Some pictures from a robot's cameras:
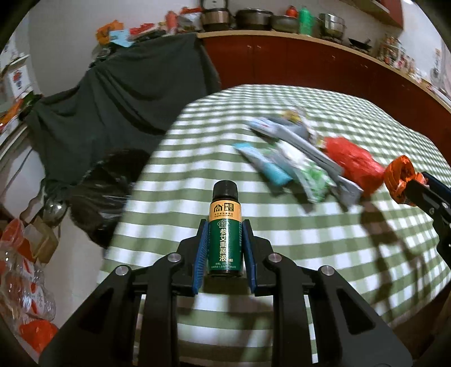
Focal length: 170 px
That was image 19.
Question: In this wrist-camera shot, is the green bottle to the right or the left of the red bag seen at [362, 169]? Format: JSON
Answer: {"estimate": "left"}

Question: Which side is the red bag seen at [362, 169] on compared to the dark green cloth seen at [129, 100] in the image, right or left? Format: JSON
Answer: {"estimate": "right"}

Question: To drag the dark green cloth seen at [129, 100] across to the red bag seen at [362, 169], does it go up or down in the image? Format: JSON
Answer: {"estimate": "down"}

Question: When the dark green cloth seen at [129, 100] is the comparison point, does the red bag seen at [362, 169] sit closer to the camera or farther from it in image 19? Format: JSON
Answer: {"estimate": "closer"}

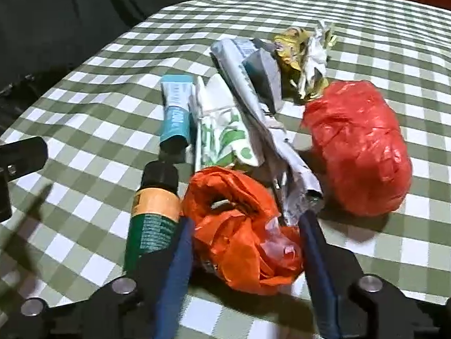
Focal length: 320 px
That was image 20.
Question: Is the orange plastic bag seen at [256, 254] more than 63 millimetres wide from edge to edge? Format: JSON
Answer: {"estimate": false}

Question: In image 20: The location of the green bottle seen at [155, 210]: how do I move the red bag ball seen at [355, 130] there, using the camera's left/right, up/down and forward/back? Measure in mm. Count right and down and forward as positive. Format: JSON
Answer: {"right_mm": -87, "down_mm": 35, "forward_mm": -3}

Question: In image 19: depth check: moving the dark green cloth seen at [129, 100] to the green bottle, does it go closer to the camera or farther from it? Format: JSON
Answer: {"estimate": "closer"}

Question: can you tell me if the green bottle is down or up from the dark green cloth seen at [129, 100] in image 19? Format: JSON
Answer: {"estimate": "down"}

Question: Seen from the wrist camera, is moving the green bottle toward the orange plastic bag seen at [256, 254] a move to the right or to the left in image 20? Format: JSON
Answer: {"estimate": "right"}

